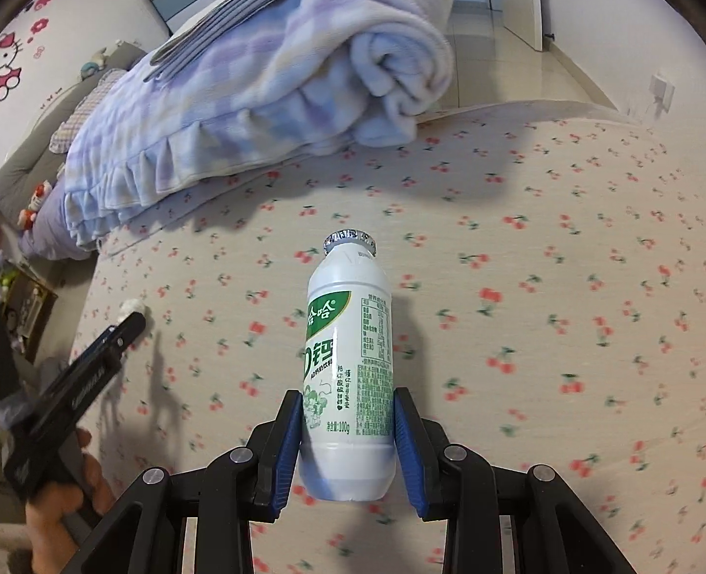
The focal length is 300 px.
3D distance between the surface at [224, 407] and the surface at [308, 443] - 11 cm.
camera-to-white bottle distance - 10 cm.
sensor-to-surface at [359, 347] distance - 11 cm.
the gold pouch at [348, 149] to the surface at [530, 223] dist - Gold pouch not visible.
